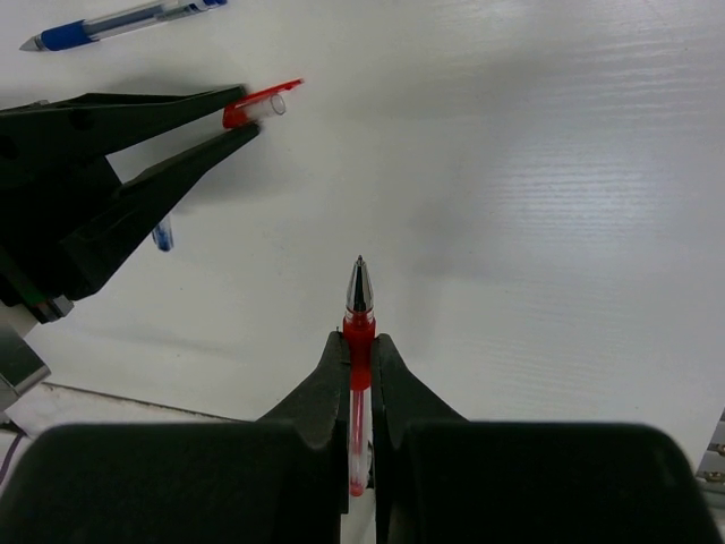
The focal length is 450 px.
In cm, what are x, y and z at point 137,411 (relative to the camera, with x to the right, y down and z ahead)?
(-24.1, 13.9, 45.6)

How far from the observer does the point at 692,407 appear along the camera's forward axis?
0.252 metres

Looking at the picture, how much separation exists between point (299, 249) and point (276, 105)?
0.085 metres

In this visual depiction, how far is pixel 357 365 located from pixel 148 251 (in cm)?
24.0

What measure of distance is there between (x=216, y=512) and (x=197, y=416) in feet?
1.452

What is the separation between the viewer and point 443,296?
0.260 metres

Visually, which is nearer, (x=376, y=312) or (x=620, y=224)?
(x=620, y=224)

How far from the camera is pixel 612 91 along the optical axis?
0.585 ft

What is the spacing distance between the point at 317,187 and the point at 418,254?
0.067m

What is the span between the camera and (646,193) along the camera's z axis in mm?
196

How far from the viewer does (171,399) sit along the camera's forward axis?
42.5 centimetres

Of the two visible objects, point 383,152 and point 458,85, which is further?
point 383,152

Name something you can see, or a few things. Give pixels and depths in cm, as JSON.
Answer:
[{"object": "red pen", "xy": [359, 323], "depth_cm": 13.4}]

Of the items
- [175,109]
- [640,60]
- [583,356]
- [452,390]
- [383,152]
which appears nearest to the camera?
[640,60]

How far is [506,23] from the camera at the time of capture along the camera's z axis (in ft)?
0.578

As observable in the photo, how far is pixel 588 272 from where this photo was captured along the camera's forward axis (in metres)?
0.225

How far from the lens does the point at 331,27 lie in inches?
7.72

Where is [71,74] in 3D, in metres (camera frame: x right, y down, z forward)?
(-0.170, -0.116, 0.251)
